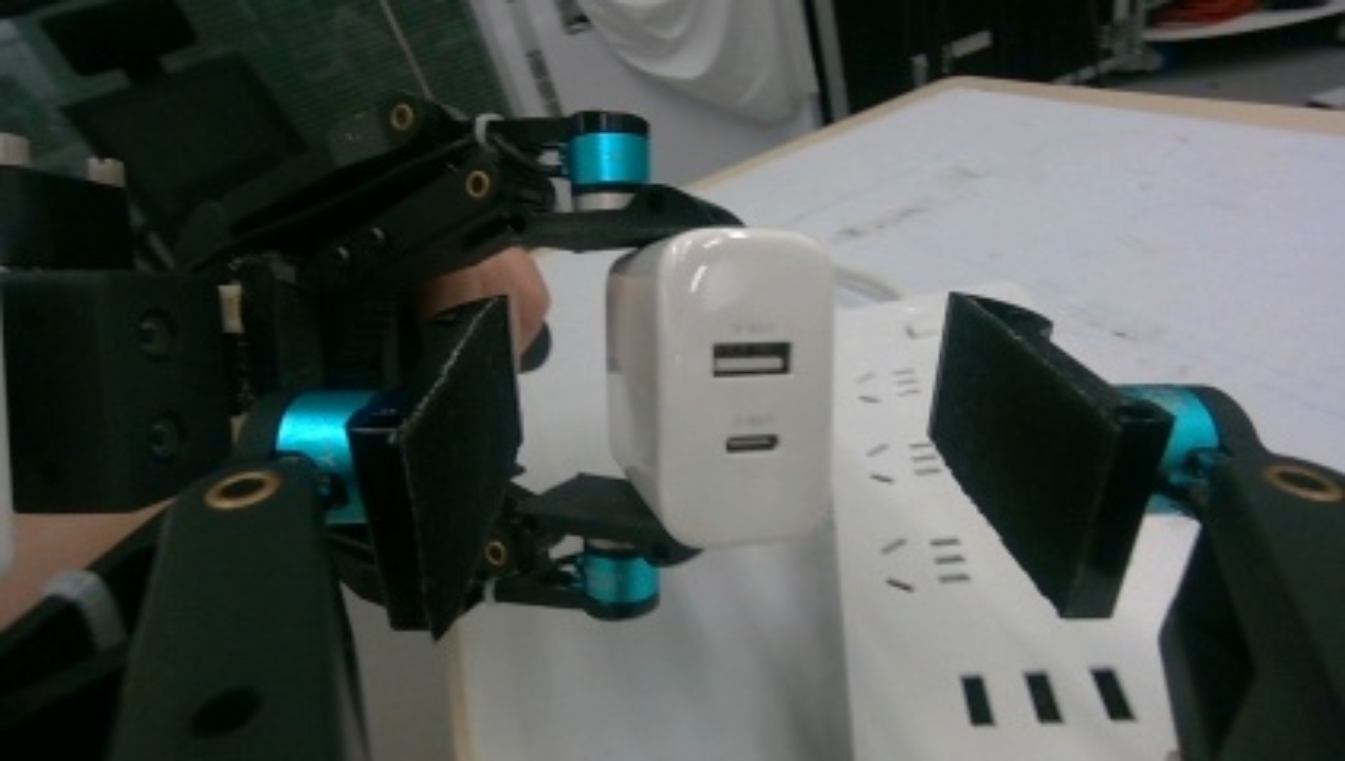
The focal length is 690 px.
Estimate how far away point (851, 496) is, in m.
0.219
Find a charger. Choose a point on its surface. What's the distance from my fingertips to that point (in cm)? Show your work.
Where the fingertips would meet: pixel (726, 420), depth ≈ 11.2 cm
Charger: pixel (731, 382), depth ≈ 10.1 cm
Forward = object depth − fingertip depth = 10.1 − 11.2 = -1.1 cm
Right of the fingertips ≈ 0.0 cm
Down from the fingertips ≈ -0.6 cm
Straight-line distance = √(forward² + right² + down²) = √((-1.1)² + 0.0² + (-0.6)²) = 1.3 cm
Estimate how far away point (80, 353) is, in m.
0.112
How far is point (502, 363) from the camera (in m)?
0.101
